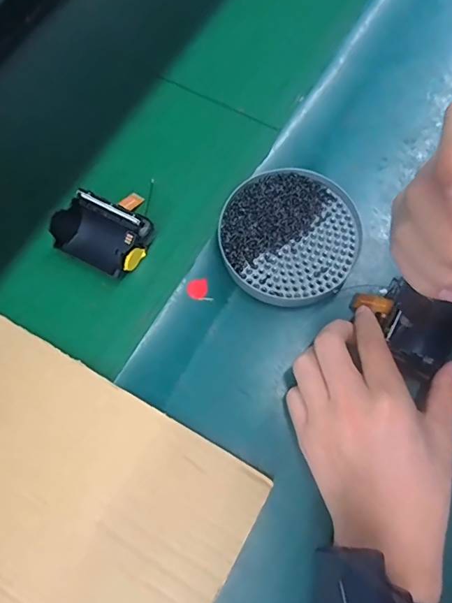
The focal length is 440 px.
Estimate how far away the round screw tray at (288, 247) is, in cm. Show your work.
Edge pixels: (216, 237), (361, 237)
True span ≈ 11.9 cm
Span in the image = 361 − 216 = 145 px
Depth = focal length × true span / span in the image = 440 × 11.9 / 145 = 36.1 cm
